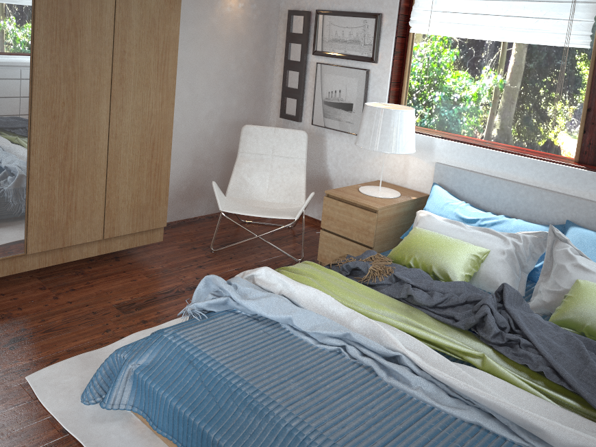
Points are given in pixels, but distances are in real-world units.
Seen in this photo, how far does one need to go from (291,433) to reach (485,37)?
282cm

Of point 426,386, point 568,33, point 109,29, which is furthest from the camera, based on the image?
point 568,33

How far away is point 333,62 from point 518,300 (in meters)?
2.49

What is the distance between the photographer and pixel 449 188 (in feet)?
13.1

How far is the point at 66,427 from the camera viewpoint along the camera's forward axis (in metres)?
2.37

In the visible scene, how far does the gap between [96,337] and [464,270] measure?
72.6 inches

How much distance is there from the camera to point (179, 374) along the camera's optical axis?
2.32m

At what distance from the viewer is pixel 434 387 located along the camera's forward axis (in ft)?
7.42

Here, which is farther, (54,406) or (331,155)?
(331,155)

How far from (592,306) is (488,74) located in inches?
67.3

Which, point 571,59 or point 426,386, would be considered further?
point 571,59

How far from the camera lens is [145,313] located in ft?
10.7

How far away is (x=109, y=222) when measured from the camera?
11.6 feet

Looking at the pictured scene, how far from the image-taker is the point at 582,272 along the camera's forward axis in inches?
116

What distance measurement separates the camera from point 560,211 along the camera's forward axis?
139 inches

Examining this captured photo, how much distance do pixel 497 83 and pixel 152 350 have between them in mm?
2691

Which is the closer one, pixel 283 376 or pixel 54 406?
pixel 283 376

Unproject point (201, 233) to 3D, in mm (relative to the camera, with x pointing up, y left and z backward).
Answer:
(-64, 709, -4475)

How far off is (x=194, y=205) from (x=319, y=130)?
1.16 meters

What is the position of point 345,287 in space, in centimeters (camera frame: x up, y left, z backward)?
(-29, -22, -287)

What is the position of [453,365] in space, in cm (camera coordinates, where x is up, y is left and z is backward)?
(-51, -58, -235)

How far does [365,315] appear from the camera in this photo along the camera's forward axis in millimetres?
2648

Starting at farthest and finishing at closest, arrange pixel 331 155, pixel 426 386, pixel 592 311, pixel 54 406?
1. pixel 331 155
2. pixel 592 311
3. pixel 54 406
4. pixel 426 386
